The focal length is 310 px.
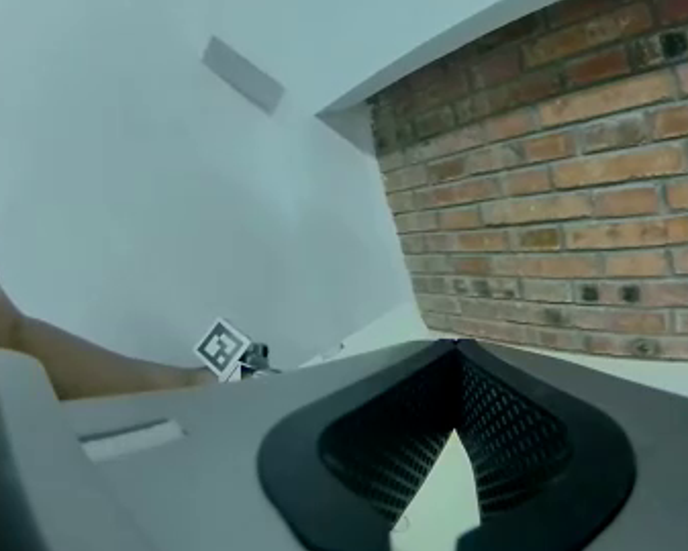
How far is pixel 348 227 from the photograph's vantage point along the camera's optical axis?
2.678 feet

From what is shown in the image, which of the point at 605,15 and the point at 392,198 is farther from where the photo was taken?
the point at 392,198

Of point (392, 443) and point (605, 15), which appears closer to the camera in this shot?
point (392, 443)

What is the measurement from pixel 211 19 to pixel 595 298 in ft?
3.57

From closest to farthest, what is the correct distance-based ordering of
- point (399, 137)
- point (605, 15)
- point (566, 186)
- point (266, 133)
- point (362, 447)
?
1. point (362, 447)
2. point (605, 15)
3. point (566, 186)
4. point (399, 137)
5. point (266, 133)

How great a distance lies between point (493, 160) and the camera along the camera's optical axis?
20.63 inches

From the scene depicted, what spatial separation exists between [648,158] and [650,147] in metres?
0.02

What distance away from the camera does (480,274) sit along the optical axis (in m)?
0.67

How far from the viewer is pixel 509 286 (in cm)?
61.2

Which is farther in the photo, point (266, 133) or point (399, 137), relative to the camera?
point (266, 133)

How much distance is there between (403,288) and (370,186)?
0.31 meters

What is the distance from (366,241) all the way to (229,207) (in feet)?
1.19

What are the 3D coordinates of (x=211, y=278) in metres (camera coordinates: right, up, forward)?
(-0.331, -0.015, 0.816)

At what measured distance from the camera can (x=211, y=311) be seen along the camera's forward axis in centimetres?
82.2

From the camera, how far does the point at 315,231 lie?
80.6 centimetres

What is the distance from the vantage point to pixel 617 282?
40.7 cm

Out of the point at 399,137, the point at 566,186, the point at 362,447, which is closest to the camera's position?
the point at 362,447

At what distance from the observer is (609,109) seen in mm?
303

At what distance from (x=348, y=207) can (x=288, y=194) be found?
0.18 meters

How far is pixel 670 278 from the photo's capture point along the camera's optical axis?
32.5 cm

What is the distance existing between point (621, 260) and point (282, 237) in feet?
2.62

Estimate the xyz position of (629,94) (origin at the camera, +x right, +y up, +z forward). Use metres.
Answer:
(0.408, 0.257, 0.267)

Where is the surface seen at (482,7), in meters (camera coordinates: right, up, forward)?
(0.162, 0.363, 0.287)
